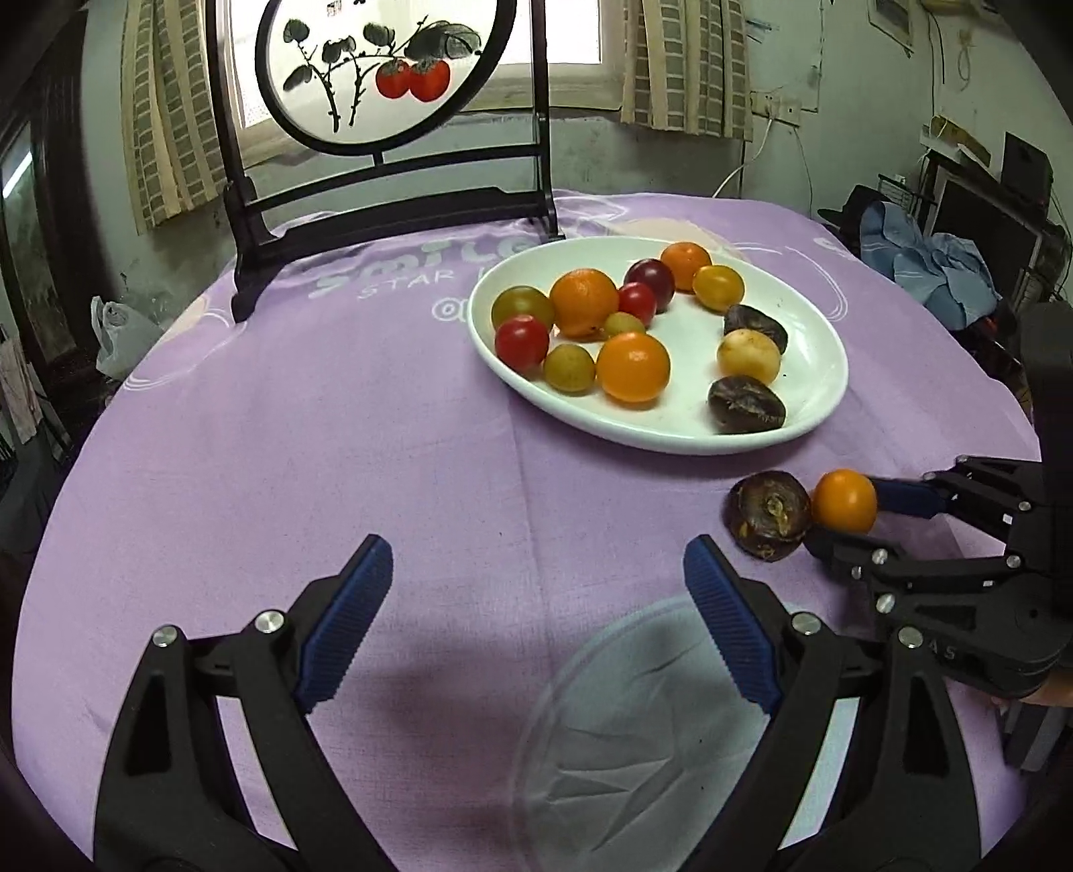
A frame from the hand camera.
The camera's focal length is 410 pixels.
Along the image's vertical axis, the dark brown wrinkled fruit located at (765, 510) is displaced from the orange fruit located at (583, 298) in this direction: down.
Pushing the dark brown wrinkled fruit located at (765, 510) to the orange fruit located at (583, 298) moves it, in depth from the camera, farther
The vertical direction in the picture that takes the orange fruit located at (583, 298) to the purple cloth located at (247, 455) is down.
To place the purple cloth located at (247, 455) at the white plate located at (810, 386), the robot would have to move it horizontally to the right in the image.
Moving the orange fruit located at (583, 298) over to the white plate located at (810, 386) requires a horizontal shift in the frame to the right.
In the frame, the purple cloth located at (247, 455) relative to the dark brown wrinkled fruit located at (765, 510) is on the left.
